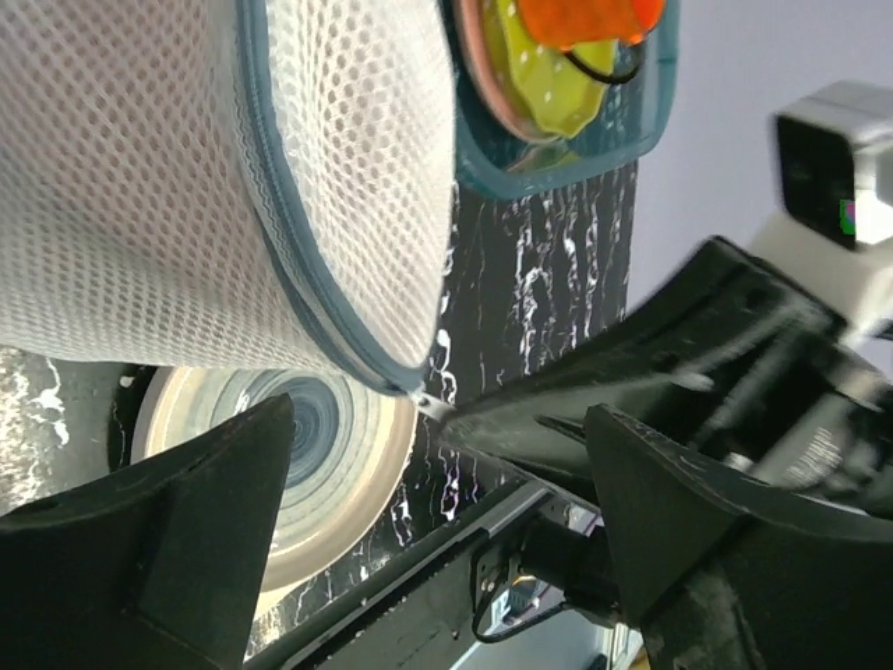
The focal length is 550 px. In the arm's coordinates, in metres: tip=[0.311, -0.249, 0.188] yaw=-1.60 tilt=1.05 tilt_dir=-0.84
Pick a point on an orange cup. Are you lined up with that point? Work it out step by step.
Orange cup: at (560, 24)
Where the gripper would land if it went straight down: (377, 392)
Gap right in the picture ≈ 0.283 m
Gap up in the picture ≈ 0.190 m
Picture right, in the arm's axes = (cos(yaw), sin(yaw)) = (cos(-1.60), sin(-1.60)) = (-0.029, -1.000)
Picture up, in the arm's axes = (-sin(yaw), cos(yaw)) = (1.000, -0.029)
Move = gap right × picture right + gap up × picture up = 0.283 × (-0.029, -1.000) + 0.190 × (1.000, -0.029) = (0.182, -0.289) m
Goal = tip + move = (0.311, -0.249) + (0.182, -0.289) = (0.493, -0.538) m
Distance to move = √(0.182² + (-0.289)²) = 0.342 m
Lined up (within 0.02 m)? 0.342 ≥ 0.02, so no
